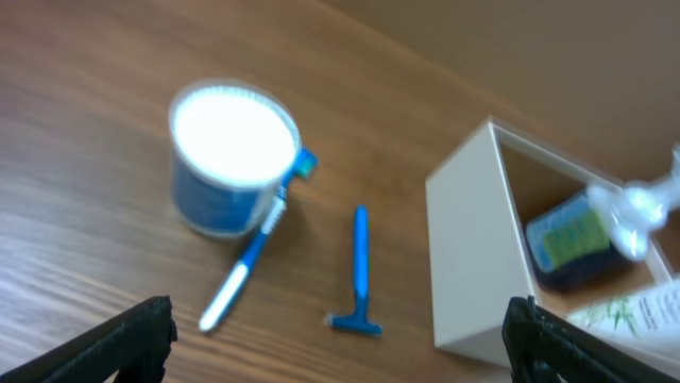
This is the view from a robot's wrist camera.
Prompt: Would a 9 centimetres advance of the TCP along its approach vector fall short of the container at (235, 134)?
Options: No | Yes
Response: Yes

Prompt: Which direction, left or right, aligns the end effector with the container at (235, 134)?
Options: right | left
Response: left

